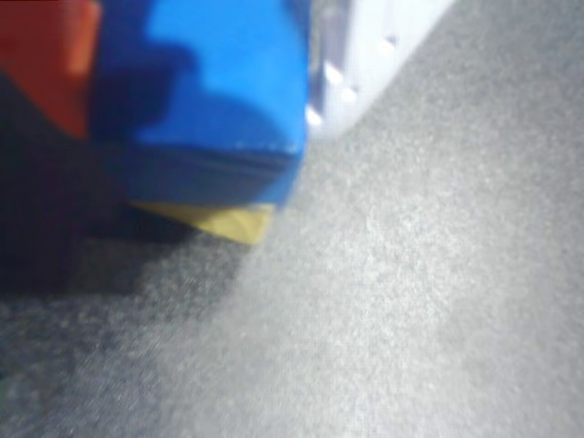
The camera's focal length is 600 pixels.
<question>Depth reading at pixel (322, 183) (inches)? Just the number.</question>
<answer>3.7</answer>
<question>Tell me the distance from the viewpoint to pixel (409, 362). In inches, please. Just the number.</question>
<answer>3.5</answer>
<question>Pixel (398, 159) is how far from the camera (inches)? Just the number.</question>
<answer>3.8</answer>
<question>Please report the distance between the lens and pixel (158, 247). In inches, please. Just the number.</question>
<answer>3.5</answer>
